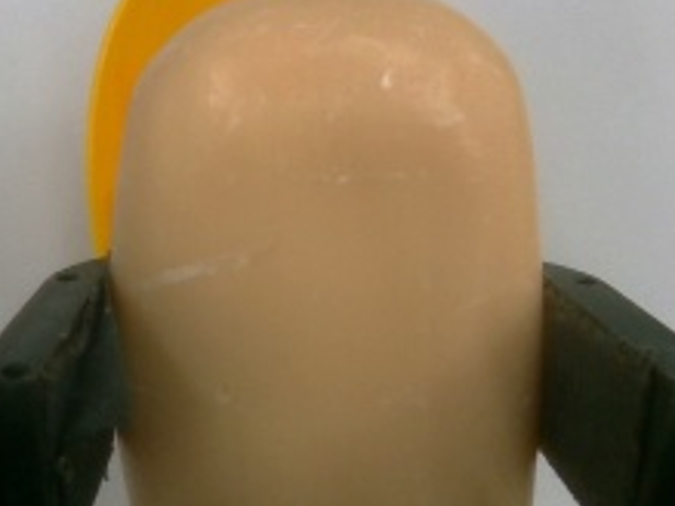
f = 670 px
the spot at 574,41 distance to camera ... 207mm
beige block in view ... Y
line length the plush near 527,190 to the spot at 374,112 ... not in the image
